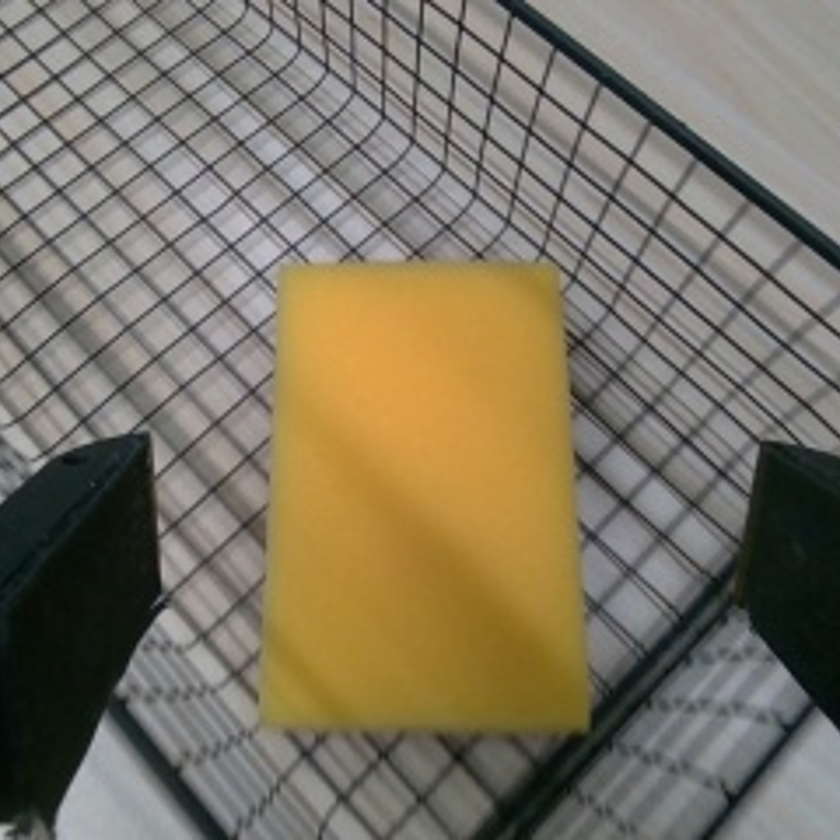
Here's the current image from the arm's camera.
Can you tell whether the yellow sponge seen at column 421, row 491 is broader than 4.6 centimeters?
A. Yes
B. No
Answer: A. Yes
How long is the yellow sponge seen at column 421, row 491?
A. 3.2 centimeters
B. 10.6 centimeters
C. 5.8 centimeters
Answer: B. 10.6 centimeters
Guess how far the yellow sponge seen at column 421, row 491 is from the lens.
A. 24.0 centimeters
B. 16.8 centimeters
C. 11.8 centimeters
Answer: B. 16.8 centimeters
